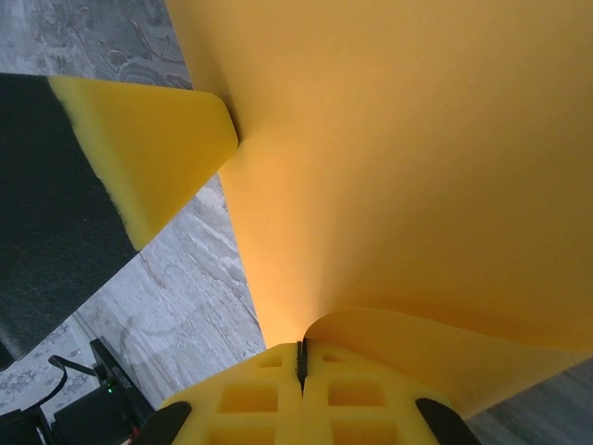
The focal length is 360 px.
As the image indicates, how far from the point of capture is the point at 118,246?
73 millimetres

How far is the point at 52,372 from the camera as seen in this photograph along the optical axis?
599 mm

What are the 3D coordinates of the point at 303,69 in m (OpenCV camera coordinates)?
(0.001, -0.031, 0.074)

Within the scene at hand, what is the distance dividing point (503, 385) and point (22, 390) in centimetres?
74.1

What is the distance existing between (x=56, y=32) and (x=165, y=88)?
0.148 metres

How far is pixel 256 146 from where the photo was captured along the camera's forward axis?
3.69 inches

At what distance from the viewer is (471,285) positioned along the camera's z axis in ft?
0.208

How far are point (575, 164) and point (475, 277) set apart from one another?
0.077 feet

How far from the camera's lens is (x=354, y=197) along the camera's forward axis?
7.6cm

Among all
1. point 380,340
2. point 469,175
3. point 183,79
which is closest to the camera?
point 469,175

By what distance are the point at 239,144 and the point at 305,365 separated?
0.059 metres

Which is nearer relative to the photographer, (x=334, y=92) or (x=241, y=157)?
(x=334, y=92)

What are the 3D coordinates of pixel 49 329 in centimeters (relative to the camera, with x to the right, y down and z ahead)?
(-5.0, 2.1, 7.2)

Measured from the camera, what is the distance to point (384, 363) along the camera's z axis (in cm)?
8.3

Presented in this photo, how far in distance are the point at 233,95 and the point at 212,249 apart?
59mm

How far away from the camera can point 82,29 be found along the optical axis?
153 millimetres

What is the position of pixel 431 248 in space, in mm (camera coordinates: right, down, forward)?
(25, 5, 67)

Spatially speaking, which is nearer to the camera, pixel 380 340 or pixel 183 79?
pixel 380 340

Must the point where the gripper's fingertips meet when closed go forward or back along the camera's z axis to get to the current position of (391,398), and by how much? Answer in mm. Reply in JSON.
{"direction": "back", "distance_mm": 30}

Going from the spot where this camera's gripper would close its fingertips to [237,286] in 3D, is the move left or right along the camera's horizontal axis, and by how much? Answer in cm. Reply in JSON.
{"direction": "left", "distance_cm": 2.2}

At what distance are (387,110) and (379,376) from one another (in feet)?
0.166

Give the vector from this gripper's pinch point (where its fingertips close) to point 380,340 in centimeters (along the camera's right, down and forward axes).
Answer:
(1.8, -0.9, -1.2)

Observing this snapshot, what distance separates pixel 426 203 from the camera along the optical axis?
0.064 meters

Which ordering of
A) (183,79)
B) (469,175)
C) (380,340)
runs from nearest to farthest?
(469,175)
(380,340)
(183,79)

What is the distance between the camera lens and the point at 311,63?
0.072 m

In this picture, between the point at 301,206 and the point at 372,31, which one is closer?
the point at 372,31

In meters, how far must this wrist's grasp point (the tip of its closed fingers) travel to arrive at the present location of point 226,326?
0.061
